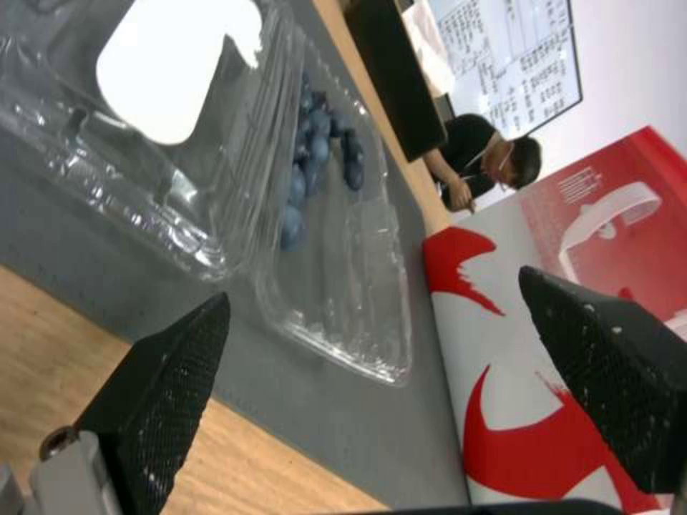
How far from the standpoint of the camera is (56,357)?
9.7cm

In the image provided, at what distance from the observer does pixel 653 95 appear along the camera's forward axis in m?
2.44

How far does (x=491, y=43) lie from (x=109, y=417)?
9.368 ft

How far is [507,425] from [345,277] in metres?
0.22

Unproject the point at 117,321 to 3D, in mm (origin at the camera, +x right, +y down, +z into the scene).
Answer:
(-75, 15, 114)

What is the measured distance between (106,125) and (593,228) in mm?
400

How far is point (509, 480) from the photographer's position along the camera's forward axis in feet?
1.13

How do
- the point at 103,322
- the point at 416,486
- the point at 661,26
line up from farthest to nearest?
the point at 661,26
the point at 416,486
the point at 103,322

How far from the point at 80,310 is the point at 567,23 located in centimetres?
296.9

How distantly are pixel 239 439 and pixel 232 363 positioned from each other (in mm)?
24

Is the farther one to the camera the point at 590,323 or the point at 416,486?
the point at 416,486

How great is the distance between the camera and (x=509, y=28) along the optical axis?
236.4 centimetres

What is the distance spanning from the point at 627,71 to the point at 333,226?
3059 mm

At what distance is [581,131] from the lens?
2650mm

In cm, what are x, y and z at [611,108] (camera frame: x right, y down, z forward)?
(196.8, -84.0, 252.7)

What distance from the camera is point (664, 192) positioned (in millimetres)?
334

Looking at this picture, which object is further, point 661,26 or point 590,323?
point 661,26

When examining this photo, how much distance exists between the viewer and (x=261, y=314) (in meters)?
0.17

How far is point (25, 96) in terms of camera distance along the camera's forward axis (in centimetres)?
10.8

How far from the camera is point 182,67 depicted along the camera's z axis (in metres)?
0.14

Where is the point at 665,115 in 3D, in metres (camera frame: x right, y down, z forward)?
(2.334, -0.789, 2.494)

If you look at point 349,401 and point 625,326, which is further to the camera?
point 349,401

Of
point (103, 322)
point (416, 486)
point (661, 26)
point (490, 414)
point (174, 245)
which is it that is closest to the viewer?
point (103, 322)
